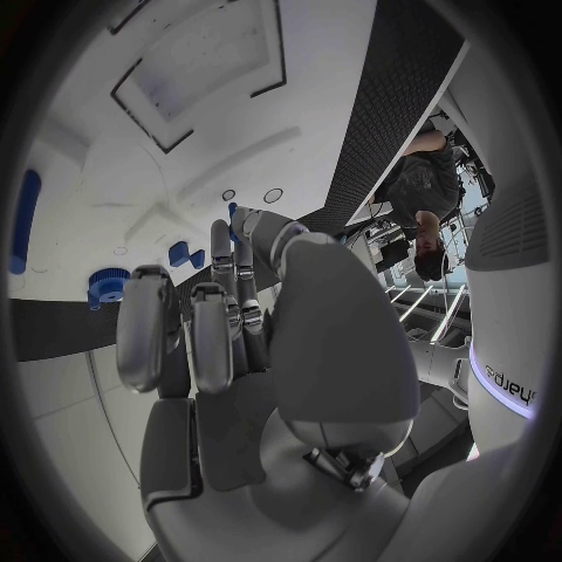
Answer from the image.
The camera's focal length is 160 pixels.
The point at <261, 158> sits 11.4 centimeters from the camera.
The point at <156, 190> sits 9.2 centimeters from the camera.
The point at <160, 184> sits 9.0 centimeters from the camera.
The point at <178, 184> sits 10.0 centimeters from the camera.
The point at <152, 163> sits 7.3 centimeters from the camera.
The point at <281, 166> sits 13.4 centimeters from the camera.
